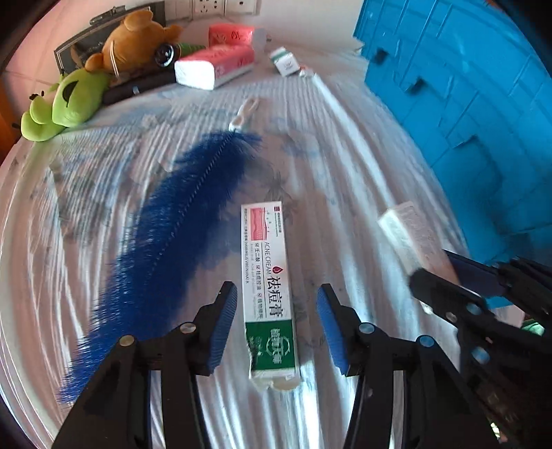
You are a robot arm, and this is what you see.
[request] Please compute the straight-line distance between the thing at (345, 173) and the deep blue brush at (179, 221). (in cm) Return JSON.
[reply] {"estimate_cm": 17.3}
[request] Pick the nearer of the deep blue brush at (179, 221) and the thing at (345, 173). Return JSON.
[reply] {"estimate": "deep blue brush"}
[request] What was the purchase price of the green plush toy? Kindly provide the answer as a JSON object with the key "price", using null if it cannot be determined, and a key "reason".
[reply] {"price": null, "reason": "The purchase price cannot be determined from the photograph."}
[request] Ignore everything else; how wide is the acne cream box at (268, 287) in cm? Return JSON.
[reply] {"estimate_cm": 3.2}
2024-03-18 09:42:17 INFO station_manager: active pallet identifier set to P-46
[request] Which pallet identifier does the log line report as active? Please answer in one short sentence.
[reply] The active pallet identifier is P-46.
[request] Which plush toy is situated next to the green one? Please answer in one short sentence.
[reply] A brown plush toy is next to the green one.
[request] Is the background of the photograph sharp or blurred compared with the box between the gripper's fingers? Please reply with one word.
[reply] Blurred
